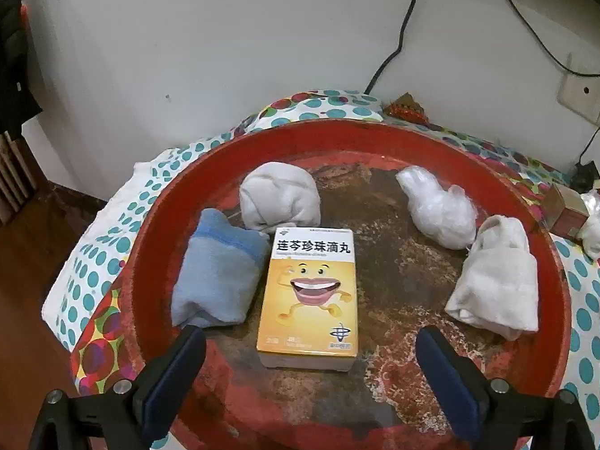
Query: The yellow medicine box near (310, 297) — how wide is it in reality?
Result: Roughly 5.1cm.
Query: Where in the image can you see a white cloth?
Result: (498, 279)
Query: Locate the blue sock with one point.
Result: (218, 279)
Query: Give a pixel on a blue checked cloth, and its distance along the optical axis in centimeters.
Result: I can't tell, because I don't see any blue checked cloth.
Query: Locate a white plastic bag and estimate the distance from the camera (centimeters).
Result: (440, 209), 19.2cm
